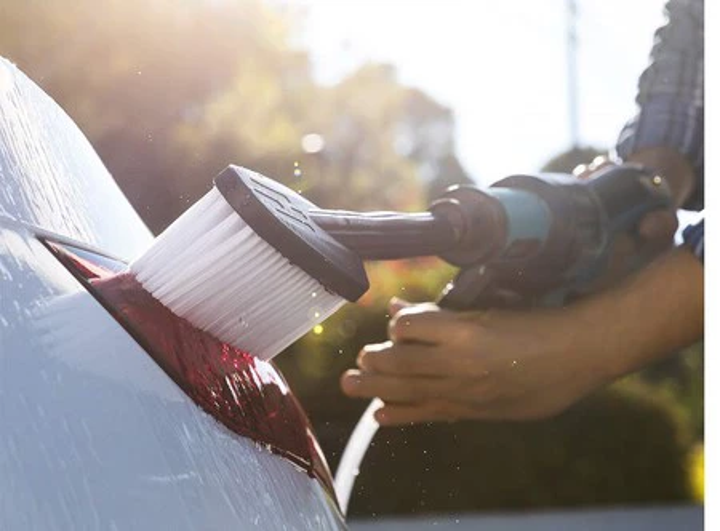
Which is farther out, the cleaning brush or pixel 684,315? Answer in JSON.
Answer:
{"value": "pixel 684,315"}
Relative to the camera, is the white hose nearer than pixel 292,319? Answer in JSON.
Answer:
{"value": false}
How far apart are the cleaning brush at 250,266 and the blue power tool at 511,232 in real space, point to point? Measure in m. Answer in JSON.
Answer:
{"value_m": 0.52}
